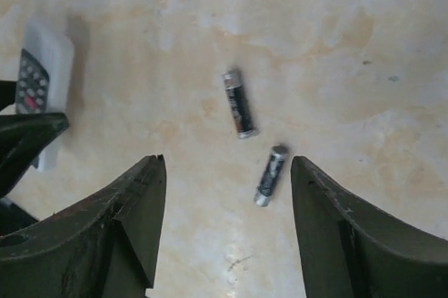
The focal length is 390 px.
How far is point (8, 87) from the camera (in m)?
0.33
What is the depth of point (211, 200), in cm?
29.0
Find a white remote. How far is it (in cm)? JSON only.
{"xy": [47, 45], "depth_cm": 29.4}
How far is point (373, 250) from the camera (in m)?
0.07
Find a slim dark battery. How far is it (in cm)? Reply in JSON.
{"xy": [232, 77], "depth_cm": 24.4}
